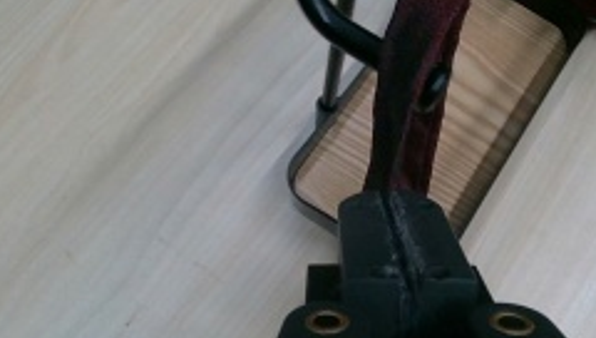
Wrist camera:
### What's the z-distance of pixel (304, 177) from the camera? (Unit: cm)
Its depth is about 31.3 cm.

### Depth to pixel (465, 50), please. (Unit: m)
0.341 m, roughly.

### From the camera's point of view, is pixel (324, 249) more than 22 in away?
No.

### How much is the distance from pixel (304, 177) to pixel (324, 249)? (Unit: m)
0.043 m

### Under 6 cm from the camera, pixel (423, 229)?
No.

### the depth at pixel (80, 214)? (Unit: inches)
Pixel (80, 214) sits about 12.6 in away.

